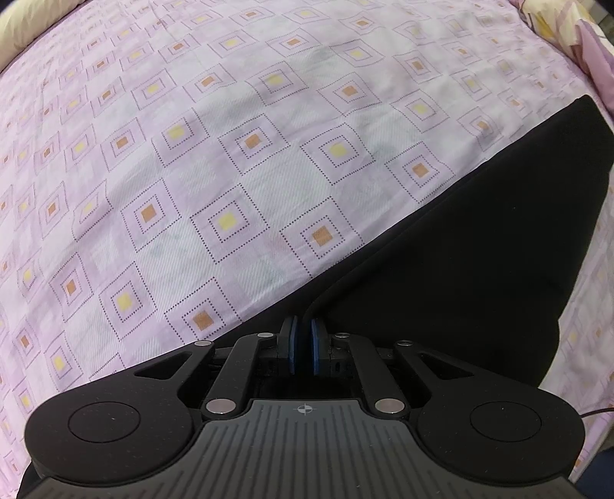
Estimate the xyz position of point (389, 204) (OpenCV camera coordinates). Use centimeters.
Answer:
(6.2, -4.3, 20.7)

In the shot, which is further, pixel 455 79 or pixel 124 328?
pixel 455 79

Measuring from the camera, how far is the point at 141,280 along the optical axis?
19.0 cm

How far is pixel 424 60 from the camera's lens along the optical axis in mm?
249

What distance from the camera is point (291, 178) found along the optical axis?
0.208 m

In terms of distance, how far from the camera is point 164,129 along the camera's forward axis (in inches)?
8.55

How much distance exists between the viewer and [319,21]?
0.254 metres

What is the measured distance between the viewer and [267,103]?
0.225 metres

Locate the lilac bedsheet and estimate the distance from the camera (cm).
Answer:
[230,154], 21.2 cm

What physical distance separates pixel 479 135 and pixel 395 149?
102mm

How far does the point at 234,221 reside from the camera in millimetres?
200

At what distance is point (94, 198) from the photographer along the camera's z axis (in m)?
0.204

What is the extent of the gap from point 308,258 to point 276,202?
47 millimetres

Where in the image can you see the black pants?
(480, 237)

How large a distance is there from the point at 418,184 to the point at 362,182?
4.7cm

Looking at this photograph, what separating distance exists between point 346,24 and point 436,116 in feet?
0.551

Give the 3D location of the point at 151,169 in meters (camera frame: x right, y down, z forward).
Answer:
(-0.132, -0.079, 0.210)

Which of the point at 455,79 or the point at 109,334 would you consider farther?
the point at 455,79
